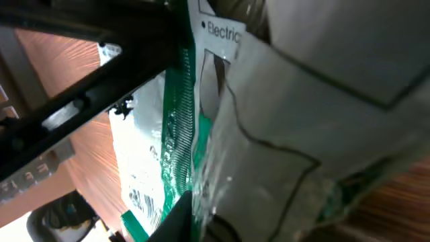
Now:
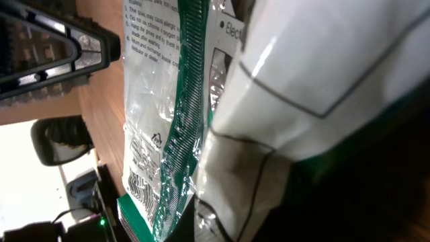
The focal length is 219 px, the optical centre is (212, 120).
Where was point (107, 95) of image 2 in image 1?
[98, 155]
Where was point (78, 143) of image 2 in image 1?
[81, 220]
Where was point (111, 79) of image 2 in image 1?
[98, 137]
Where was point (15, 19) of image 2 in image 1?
moved
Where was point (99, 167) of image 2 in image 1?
[110, 237]
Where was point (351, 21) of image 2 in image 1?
out of view
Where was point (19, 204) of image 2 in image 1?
out of view
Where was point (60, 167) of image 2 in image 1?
out of view
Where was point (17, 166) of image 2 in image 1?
out of view
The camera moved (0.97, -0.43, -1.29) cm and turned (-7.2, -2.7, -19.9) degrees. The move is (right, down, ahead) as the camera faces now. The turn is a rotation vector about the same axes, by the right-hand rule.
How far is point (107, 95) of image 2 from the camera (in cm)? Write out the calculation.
In image 1: (98, 155)
Lens distortion: small
With the camera's turn undone = (98, 155) rotated by (7.2, 2.7, 19.9) degrees = (110, 89)
Shift in y = 89 - 95 = -6 px, too small to triangulate
Depth by eye ≈ 27.9 cm
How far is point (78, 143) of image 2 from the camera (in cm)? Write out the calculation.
In image 1: (81, 220)
Lens distortion: small
With the camera's turn undone = (81, 220) rotated by (7.2, 2.7, 19.9) degrees = (79, 142)
Shift in x = 79 - 78 = 1 px, too small to triangulate
Depth by eye ≈ 144.6 cm
